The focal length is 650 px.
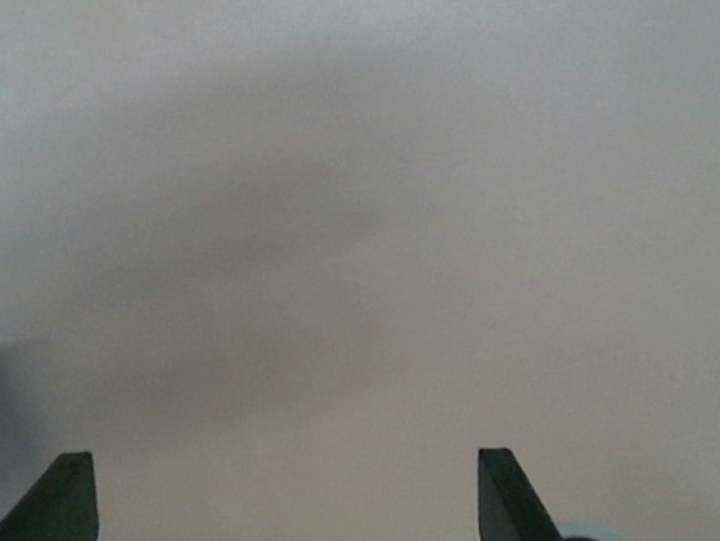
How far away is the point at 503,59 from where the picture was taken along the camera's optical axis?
51.5 cm

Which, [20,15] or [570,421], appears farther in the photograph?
[570,421]

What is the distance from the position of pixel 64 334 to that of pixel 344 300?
0.265 m

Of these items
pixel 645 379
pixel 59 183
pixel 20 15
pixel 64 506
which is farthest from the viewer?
pixel 645 379

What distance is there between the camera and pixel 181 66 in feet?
1.673

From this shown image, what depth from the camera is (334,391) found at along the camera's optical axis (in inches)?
24.81

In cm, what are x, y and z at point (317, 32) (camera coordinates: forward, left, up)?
(50.3, 3.4, 19.0)

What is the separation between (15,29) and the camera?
1.625ft

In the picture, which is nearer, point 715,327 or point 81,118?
point 81,118

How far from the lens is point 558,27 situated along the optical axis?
50.6 centimetres

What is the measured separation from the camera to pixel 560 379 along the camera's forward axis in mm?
630

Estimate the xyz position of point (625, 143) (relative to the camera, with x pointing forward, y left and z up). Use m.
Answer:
(0.544, -0.221, 0.107)

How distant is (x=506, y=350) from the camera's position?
617 millimetres

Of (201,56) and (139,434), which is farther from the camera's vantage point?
(139,434)

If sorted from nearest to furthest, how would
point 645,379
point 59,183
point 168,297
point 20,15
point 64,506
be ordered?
point 64,506, point 20,15, point 59,183, point 168,297, point 645,379

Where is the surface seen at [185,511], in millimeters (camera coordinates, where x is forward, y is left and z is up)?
(682, 182, -250)

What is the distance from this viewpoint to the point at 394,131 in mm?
535

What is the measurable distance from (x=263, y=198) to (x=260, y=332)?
0.424ft

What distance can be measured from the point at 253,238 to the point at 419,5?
23.9cm

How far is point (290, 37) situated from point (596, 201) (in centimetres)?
29.4

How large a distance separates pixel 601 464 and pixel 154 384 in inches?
17.63

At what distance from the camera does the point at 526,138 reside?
54.0cm

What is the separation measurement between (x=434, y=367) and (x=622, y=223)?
0.695 ft
